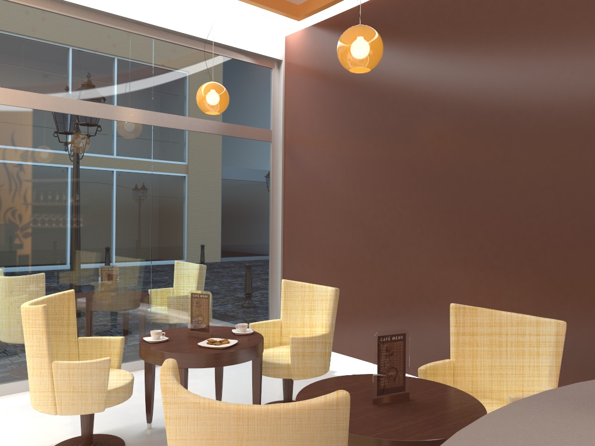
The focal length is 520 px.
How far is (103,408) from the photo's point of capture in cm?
314

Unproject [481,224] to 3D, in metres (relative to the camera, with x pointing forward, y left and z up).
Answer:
(4.21, -1.50, -0.01)

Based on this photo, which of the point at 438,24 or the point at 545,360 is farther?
the point at 438,24

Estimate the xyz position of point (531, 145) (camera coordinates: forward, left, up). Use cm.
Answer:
(383, -174, 58)

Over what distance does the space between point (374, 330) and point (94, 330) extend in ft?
8.96

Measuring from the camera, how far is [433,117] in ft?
15.2

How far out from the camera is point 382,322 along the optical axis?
16.7 feet

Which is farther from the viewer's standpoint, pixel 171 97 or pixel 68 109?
pixel 171 97

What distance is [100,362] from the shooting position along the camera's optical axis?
10.2ft

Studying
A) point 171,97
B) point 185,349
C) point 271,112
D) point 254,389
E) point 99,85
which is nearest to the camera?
point 185,349

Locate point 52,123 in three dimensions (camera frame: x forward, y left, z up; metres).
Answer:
(4.67, 2.23, 0.90)

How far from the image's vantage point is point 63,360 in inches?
141

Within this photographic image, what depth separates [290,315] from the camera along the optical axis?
4449mm

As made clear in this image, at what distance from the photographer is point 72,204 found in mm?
4794

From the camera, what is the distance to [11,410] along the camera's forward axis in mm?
4092

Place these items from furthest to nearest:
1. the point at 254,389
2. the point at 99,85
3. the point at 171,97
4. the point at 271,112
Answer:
the point at 271,112
the point at 171,97
the point at 99,85
the point at 254,389

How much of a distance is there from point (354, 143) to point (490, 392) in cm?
302

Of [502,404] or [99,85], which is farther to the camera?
[99,85]

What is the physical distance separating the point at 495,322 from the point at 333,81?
343cm

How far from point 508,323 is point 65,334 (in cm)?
295

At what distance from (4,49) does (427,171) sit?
384 cm

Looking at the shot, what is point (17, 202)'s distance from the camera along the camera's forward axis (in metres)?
4.49

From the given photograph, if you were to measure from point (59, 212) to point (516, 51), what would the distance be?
4.12 m
